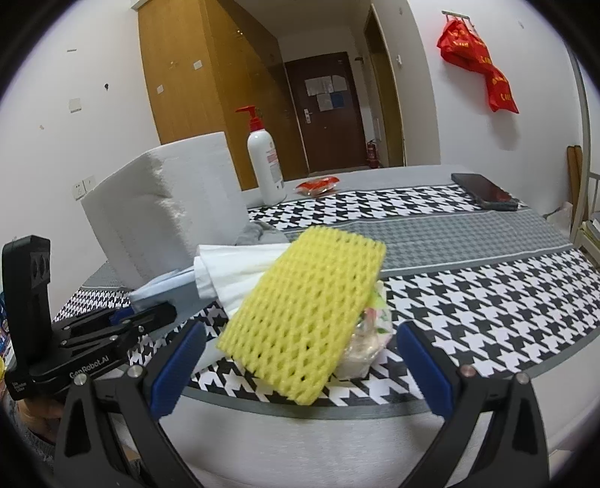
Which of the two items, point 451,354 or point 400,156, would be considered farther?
point 400,156

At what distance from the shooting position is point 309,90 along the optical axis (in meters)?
2.948

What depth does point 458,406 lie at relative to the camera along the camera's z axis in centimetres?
4.6

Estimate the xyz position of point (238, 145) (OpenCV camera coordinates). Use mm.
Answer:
(-422, -747, 1400)

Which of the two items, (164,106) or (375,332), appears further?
(164,106)

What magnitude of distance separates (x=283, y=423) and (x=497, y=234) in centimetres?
28.8

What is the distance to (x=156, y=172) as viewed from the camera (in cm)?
17.2

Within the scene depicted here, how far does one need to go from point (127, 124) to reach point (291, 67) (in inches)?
115.43

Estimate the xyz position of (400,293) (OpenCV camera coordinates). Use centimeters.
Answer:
(8.1, 3.1, 17.3)

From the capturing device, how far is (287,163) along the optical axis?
8.411 ft

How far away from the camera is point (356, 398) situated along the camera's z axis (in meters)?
0.111

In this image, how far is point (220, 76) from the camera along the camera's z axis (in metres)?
1.107

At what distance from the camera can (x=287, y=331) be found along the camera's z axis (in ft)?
0.383

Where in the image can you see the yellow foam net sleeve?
[304,312]

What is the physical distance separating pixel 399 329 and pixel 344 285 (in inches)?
1.58

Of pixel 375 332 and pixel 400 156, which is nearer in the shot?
pixel 375 332

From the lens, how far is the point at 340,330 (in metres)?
0.111

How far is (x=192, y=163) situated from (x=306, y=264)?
0.181 meters
